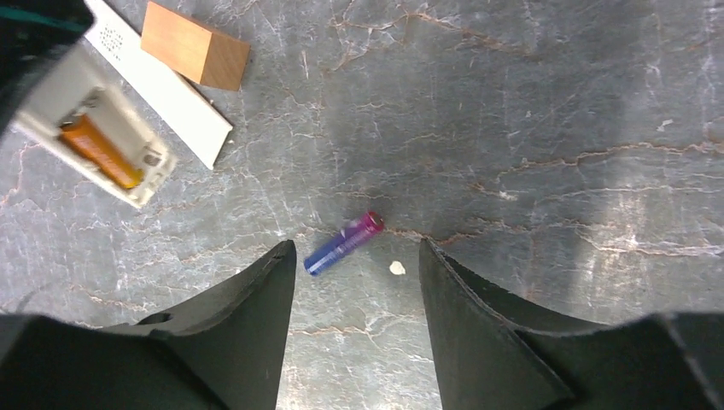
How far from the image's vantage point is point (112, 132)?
134 millimetres

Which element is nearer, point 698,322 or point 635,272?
point 698,322

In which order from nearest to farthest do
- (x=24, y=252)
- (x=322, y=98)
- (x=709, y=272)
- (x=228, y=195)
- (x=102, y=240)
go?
(x=709, y=272)
(x=322, y=98)
(x=228, y=195)
(x=102, y=240)
(x=24, y=252)

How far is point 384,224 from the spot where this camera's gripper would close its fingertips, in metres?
0.020

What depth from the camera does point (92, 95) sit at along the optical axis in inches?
4.75

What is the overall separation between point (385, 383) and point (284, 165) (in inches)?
4.54

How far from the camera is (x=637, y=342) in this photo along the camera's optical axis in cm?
3.7

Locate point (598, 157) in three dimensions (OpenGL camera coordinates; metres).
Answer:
(0.080, 0.016, -0.122)

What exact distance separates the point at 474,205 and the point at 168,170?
0.137m

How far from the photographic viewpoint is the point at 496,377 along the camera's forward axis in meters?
0.066

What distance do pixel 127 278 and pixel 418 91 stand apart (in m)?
0.246

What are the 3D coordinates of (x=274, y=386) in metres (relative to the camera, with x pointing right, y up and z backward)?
(-0.026, -0.056, -0.113)

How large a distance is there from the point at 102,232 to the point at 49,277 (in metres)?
0.106

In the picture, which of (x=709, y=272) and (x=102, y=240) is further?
(x=102, y=240)

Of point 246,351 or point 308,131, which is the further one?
point 308,131

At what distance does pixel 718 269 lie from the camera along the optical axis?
111 millimetres

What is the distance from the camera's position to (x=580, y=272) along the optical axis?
5.05 inches

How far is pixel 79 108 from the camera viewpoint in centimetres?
11.9

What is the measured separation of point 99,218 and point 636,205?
32.5cm

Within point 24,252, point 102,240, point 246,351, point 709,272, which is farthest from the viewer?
point 24,252

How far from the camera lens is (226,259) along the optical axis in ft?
0.699

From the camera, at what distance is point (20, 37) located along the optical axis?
0.088 metres

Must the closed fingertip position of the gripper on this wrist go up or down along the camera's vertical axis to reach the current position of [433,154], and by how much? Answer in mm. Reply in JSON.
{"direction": "up", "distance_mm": 38}

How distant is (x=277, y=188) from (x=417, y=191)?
0.074 m

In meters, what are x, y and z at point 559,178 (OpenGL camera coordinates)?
(0.070, 0.009, -0.128)

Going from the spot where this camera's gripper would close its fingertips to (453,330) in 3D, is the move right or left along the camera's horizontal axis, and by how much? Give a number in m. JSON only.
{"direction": "right", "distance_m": 0.026}

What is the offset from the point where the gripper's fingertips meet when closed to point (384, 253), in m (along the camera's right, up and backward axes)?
(0.012, -0.004, -0.014)
